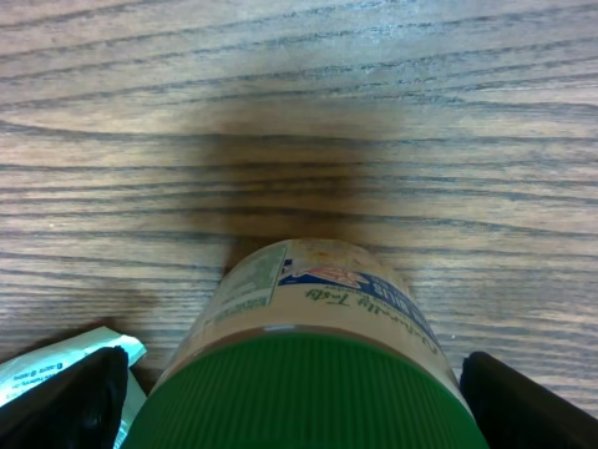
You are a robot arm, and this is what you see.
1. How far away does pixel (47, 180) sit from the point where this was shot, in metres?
0.126m
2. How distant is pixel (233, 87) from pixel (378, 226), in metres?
0.059m
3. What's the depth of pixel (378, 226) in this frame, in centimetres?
12.3cm
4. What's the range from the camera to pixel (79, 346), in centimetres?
12.3cm
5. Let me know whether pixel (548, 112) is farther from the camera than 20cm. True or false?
false
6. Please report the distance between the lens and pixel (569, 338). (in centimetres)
12.8cm
